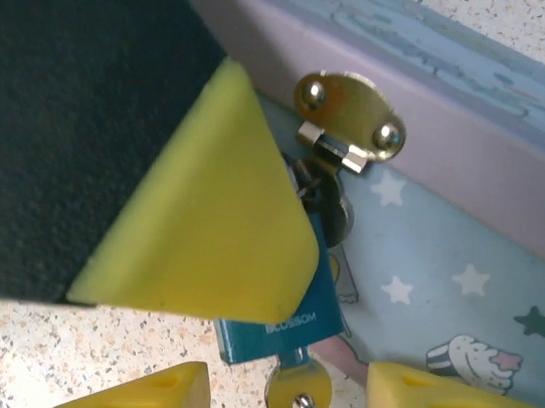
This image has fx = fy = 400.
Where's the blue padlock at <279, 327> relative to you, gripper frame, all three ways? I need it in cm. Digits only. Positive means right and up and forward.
-0.2, 2.7, -1.3
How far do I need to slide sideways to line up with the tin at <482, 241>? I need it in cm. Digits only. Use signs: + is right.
3.7
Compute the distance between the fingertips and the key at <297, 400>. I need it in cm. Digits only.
1.6
